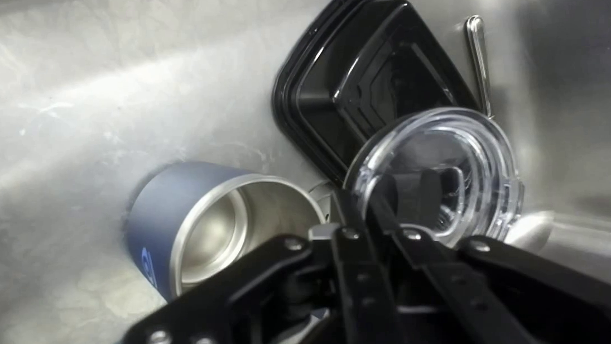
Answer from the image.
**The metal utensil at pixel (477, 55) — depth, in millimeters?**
Roughly 434 mm

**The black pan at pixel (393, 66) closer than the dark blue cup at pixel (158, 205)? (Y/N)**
N

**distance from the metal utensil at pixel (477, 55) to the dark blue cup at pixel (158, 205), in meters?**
Roughly 0.362 m

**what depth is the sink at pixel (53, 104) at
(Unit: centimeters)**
Roughly 23.2 cm

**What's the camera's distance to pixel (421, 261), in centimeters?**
Roughly 11.1 cm

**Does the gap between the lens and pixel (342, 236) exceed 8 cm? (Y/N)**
Y

